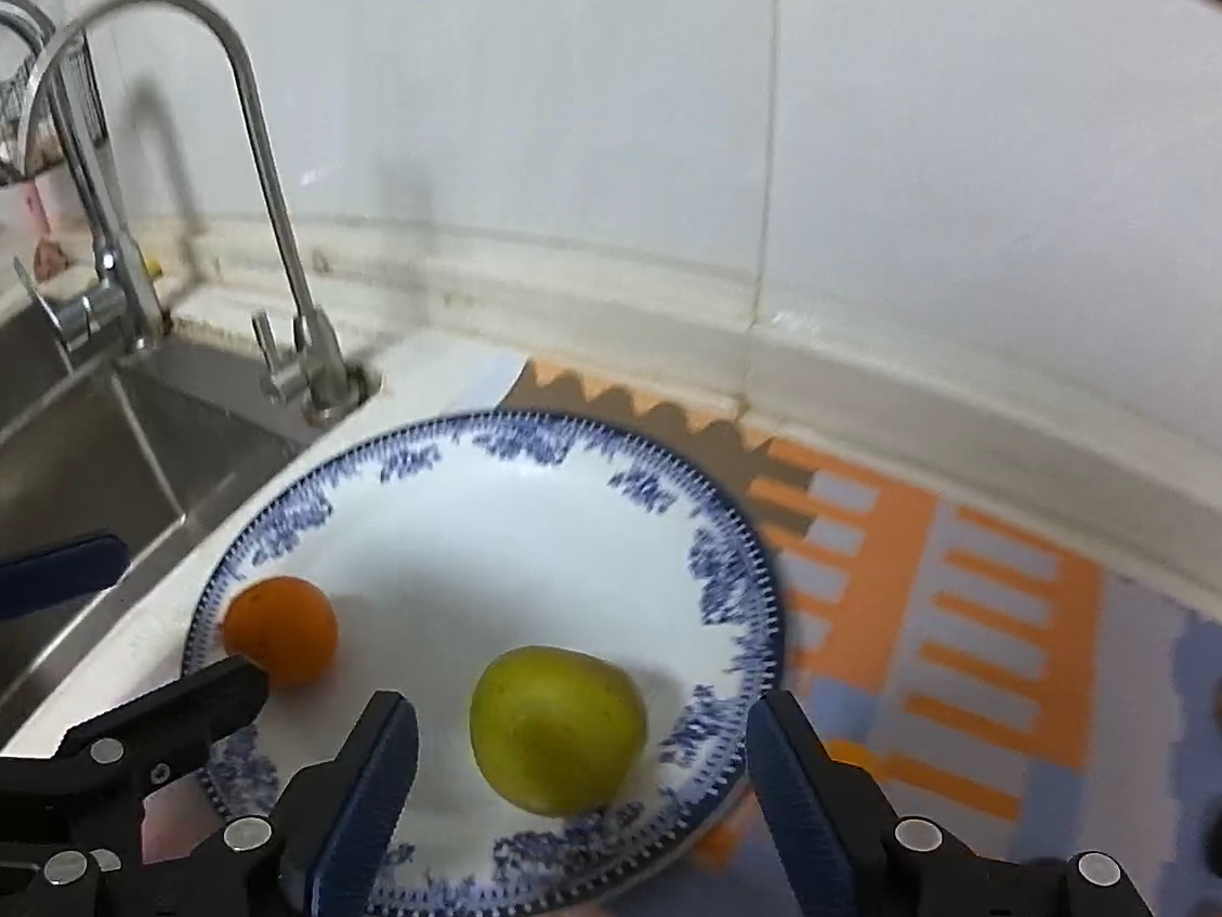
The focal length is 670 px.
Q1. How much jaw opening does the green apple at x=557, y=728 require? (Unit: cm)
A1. 4.7 cm

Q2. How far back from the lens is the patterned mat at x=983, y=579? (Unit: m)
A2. 0.233 m

